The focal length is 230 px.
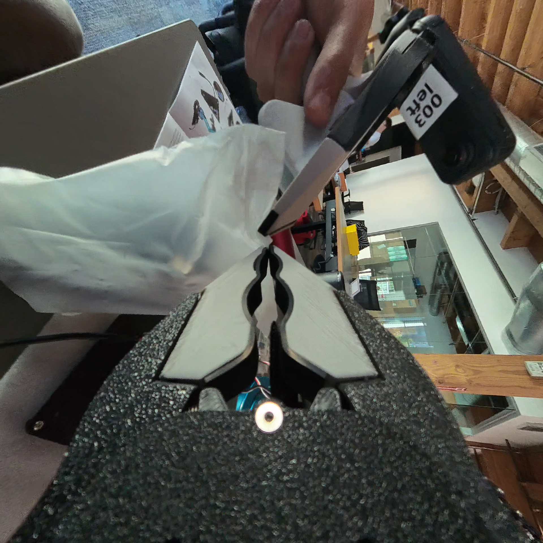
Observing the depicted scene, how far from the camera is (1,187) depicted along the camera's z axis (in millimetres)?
127

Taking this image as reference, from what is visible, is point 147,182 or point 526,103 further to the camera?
point 526,103

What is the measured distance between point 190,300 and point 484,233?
5972mm

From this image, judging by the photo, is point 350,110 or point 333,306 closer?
point 333,306

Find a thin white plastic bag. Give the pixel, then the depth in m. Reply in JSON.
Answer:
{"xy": [132, 223], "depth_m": 0.131}

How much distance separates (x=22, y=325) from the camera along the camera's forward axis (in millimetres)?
162

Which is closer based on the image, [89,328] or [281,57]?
[281,57]

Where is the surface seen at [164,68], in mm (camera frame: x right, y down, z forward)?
(-151, -287, 322)

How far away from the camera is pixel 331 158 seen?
12.8 cm

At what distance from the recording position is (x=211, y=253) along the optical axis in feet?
0.460

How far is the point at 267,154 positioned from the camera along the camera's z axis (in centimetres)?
13.8

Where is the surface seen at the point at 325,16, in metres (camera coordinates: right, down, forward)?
(0.033, -0.156, 0.139)

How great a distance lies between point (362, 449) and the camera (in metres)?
0.046

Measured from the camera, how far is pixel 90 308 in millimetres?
166

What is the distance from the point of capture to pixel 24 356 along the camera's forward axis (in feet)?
0.523

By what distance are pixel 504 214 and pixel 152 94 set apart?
246.97 inches

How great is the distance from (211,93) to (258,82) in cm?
33.3

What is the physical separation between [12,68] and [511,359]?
3134mm
